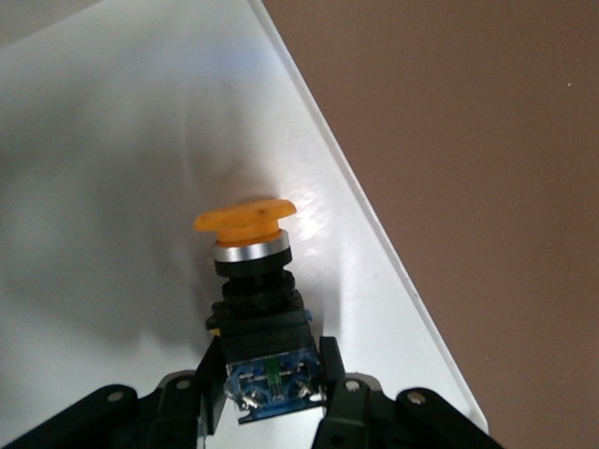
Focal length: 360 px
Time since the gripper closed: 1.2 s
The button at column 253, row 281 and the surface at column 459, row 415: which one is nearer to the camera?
surface at column 459, row 415
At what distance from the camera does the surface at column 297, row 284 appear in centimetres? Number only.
17.7
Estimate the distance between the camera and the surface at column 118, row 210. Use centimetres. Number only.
16.2
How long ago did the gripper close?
1.2 seconds ago
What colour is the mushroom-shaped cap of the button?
The cap is orange.
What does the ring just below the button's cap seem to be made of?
Shiny silver metal
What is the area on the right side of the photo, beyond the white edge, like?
A plain brown surface
